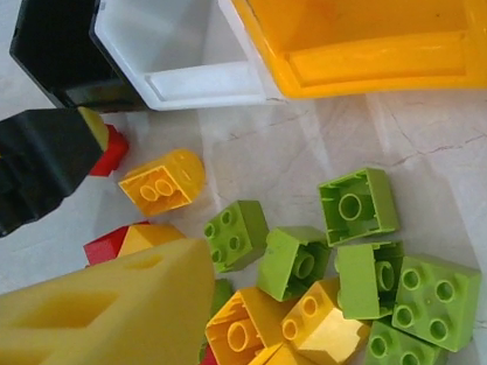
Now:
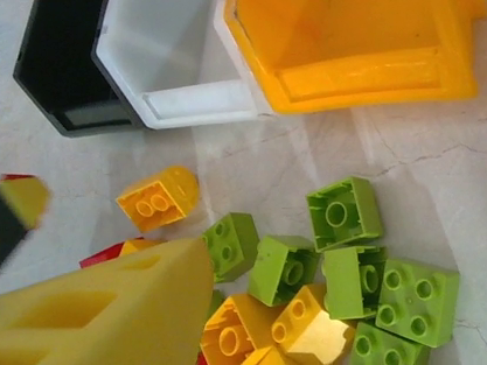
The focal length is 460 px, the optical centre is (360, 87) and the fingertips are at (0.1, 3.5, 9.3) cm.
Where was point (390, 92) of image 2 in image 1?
[409, 79]
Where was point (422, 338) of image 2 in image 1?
[441, 342]
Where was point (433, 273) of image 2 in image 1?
[455, 274]
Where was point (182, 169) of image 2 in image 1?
[187, 153]
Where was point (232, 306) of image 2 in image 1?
[240, 300]
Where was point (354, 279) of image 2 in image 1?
[369, 277]
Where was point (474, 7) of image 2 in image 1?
out of view
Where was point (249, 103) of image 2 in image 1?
[257, 86]
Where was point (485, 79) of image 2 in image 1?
out of view
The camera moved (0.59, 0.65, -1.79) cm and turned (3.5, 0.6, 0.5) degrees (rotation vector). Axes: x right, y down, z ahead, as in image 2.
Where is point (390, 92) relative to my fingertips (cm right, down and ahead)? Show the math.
Same point in image 1: (409, 79)
Lens distortion: small
Without the rotation = (409, 79) rotated by (-3.5, -0.6, -0.5) degrees = (404, 107)
Disparity in y = 107 - 92 = 15 px
Pixels from centre = 107 - 87 = 20 px
Depth = (focal length * move down - pixels from centre * move ahead) / disparity = (460 * 0.65 - 20 * (-1.79)) / 15 = (299 - (-35.8)) / 15 = 334.8 / 15 = 22.3 cm
Right of the camera = (x - centre x) * depth / focal length = (390 - 360) * 22.3 / 460 = 1.5 cm
Down from the camera = (y - centre y) * depth / focal length = (92 - 87) * 22.3 / 460 = 0.2 cm
Offset = (right, down, depth) - fingertips = (1.5, 0.2, 22.3) - (0.1, 3.5, 9.3) = (1.4, -3.3, 13.0) cm
Between the fingers? no
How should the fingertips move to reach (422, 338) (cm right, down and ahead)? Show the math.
Same point in image 1: (441, 342)
Lens distortion: small
Without the rotation = (441, 342) rotated by (-3.5, -0.6, -0.5) degrees = (441, 379)
Disparity in y = 379 - 338 = 41 px
Pixels from centre = 379 - 87 = 292 px
Depth = (focal length * move down - pixels from centre * move ahead) / disparity = (460 * 0.65 - 292 * (-1.79)) / 41 = (299 - (-522.68)) / 41 = 821.68 / 41 = 20.0 cm
Right of the camera = (x - centre x) * depth / focal length = (422 - 360) * 20.0 / 460 = 2.7 cm
Down from the camera = (y - centre y) * depth / focal length = (338 - 87) * 20.0 / 460 = 10.9 cm
Offset = (right, down, depth) - fingertips = (2.7, 10.9, 20.0) - (0.1, 3.5, 9.3) = (2.6, 7.4, 10.7) cm
Between the fingers? no
